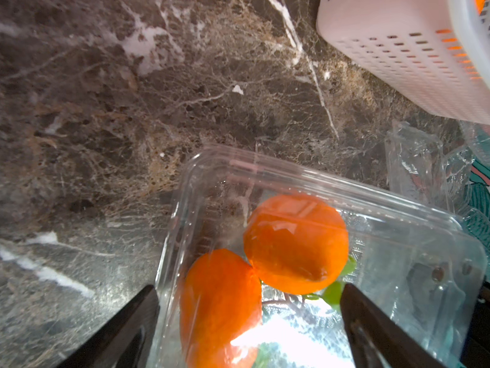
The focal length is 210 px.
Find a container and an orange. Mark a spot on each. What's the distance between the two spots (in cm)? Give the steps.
Container: pixel (222, 187), depth ≈ 16.0 cm
Orange: pixel (226, 303), depth ≈ 12.4 cm
Gap across the image ≈ 6.4 cm
Depth gap = 16.0 - 12.4 = 3.6 cm
Total distance = √(gap across the image² + depth gap²) = √(6.4² + 3.6²) = 7.3 cm
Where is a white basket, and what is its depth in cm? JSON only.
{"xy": [420, 42], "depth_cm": 13.3}
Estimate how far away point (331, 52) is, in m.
0.198
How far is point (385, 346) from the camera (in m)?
0.067
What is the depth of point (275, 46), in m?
0.164
